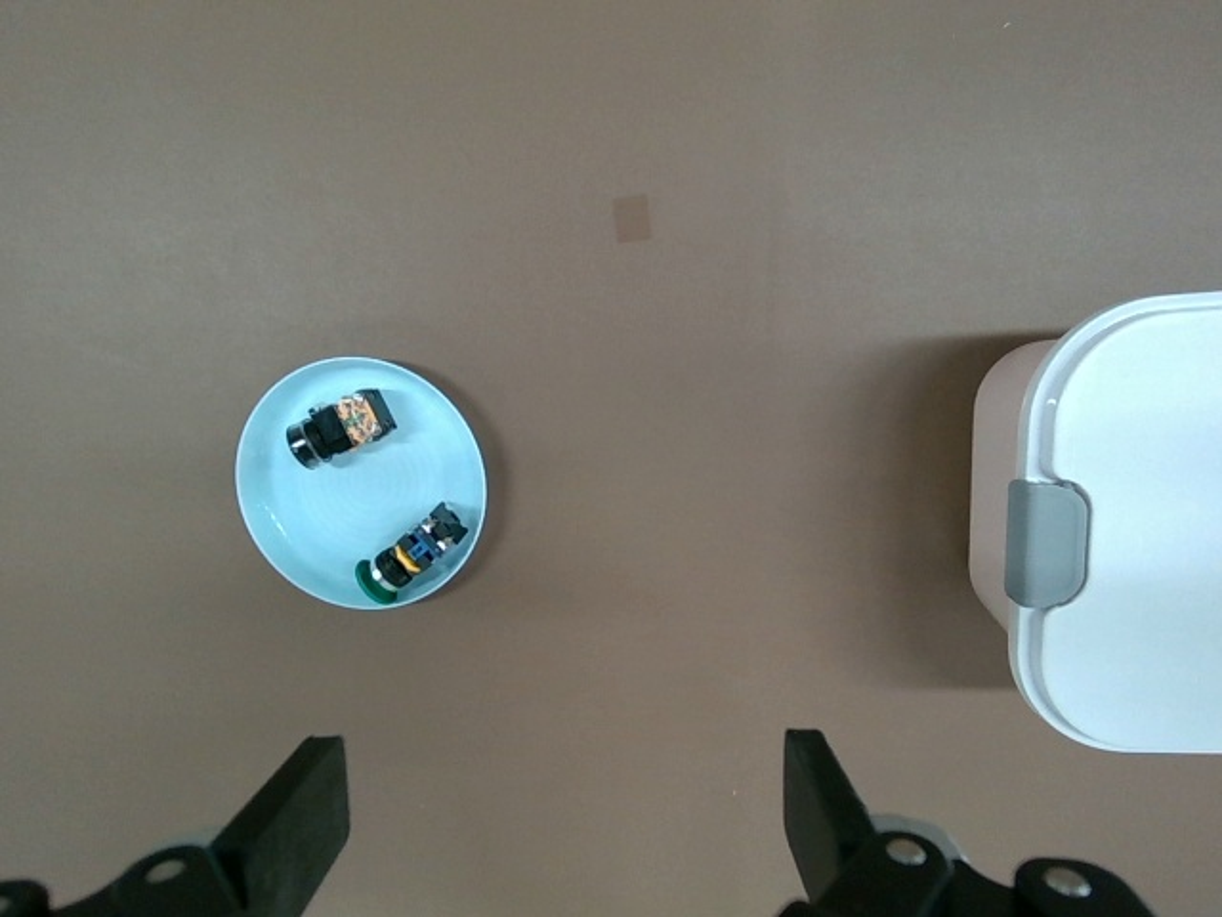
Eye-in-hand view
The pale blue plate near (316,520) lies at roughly 55.4 centimetres from the camera.
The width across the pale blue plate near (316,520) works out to 18.8 centimetres.
